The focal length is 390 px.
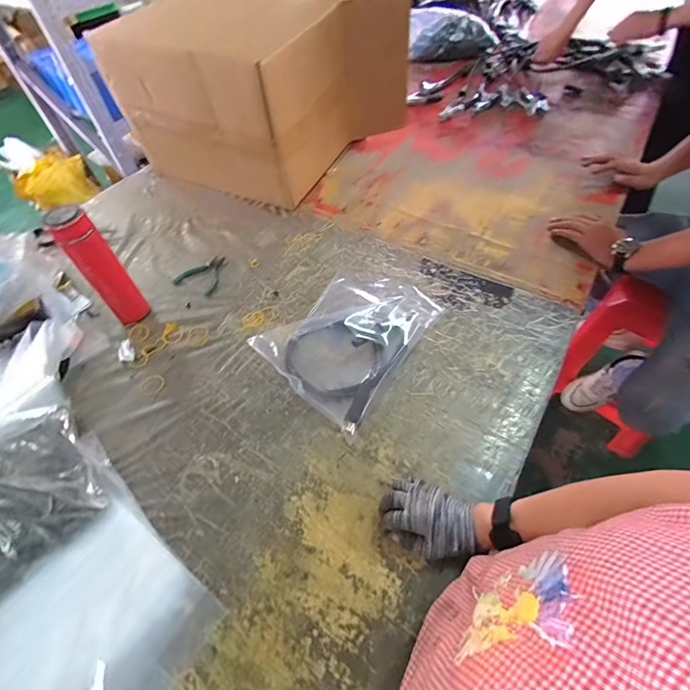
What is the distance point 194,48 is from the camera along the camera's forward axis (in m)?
0.771

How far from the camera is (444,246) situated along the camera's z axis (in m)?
0.895

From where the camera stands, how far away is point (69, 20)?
1.548 m

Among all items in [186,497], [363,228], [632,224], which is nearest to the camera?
[186,497]

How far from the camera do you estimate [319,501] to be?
21.77 inches

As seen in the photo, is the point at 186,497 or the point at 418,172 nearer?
the point at 186,497

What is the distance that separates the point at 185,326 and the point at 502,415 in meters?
0.604

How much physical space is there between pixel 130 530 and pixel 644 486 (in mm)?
610

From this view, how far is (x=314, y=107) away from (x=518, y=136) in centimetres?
62.5

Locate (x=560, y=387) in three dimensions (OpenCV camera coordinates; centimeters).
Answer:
(74.6, 14.9, 134.0)

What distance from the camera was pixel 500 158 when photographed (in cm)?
102.4

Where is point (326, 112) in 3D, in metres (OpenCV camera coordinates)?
(-0.051, -0.658, 1.095)

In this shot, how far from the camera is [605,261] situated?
2.652 feet

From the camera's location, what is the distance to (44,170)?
194.8cm

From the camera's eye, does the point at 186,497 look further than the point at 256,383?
No

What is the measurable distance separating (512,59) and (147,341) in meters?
1.843

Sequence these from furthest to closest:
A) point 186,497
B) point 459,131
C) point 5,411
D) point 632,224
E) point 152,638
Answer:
point 459,131 > point 632,224 > point 5,411 > point 186,497 > point 152,638

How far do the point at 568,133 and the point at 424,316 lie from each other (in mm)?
944

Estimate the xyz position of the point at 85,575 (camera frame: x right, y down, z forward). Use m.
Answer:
(-0.333, 0.296, 0.497)

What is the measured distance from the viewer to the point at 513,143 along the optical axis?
1.156 m

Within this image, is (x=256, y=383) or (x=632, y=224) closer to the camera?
(x=256, y=383)

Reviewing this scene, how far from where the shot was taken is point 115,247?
927 millimetres

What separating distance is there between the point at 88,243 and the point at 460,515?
720mm
